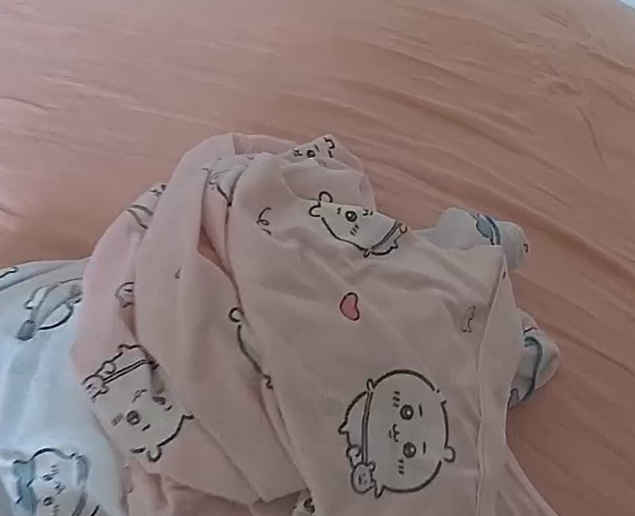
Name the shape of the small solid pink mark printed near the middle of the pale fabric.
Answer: It is a heart.
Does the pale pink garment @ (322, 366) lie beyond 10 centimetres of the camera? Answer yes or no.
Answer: yes
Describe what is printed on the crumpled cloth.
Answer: It has a print of cute, round-eared cartoon characters outlined in dark lines.
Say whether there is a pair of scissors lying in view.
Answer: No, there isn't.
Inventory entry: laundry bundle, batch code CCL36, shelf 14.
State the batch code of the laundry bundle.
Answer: CCL36
